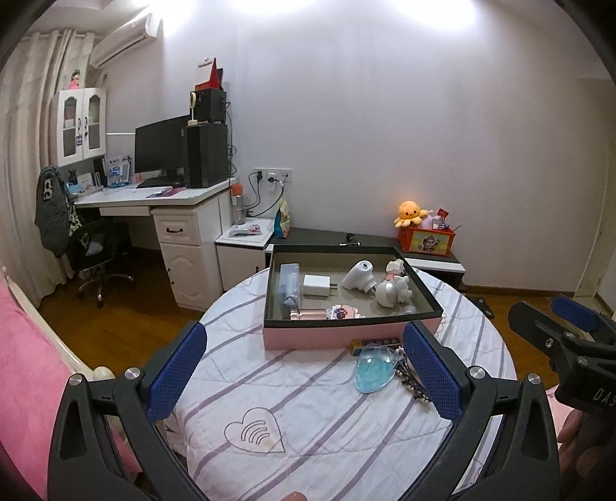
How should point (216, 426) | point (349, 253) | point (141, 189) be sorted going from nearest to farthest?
point (216, 426) < point (349, 253) < point (141, 189)

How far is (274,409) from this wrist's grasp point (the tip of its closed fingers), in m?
0.188

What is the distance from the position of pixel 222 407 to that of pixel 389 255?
45.7 centimetres

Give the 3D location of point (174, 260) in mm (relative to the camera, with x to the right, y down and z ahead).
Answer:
(-730, 37, 1212)

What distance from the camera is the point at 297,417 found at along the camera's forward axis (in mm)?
229

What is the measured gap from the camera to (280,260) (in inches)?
20.33

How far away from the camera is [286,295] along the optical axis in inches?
14.29

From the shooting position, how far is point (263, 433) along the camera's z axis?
20.6 cm

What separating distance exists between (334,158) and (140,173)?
140.2cm

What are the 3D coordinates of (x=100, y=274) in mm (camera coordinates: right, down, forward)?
(-1566, 159, 1341)

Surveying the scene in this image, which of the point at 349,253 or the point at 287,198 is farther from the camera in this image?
the point at 287,198

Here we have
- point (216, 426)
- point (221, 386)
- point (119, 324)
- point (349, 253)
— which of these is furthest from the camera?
point (119, 324)

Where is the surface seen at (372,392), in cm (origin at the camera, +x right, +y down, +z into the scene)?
(9.1, 18.0, 26.2)

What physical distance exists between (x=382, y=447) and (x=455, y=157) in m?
1.596

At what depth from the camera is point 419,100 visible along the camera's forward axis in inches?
43.21

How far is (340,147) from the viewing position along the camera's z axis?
4.331 ft

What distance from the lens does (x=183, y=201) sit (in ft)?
3.410

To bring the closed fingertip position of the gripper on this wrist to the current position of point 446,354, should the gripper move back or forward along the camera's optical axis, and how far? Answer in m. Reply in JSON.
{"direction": "back", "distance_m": 0.057}

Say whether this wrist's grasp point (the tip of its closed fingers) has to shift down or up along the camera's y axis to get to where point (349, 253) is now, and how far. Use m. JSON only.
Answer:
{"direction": "up", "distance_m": 0.035}

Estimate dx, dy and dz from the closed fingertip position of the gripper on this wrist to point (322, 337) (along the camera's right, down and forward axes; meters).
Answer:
(0.028, 0.083, 0.190)

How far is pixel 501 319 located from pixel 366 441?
71.52 inches

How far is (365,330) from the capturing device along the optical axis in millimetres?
320

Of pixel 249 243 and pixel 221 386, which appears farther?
pixel 249 243

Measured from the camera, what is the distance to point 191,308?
137.8 centimetres

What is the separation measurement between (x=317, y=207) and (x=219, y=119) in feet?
2.745

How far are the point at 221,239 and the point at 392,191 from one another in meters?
1.085

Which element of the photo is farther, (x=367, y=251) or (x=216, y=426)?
(x=367, y=251)
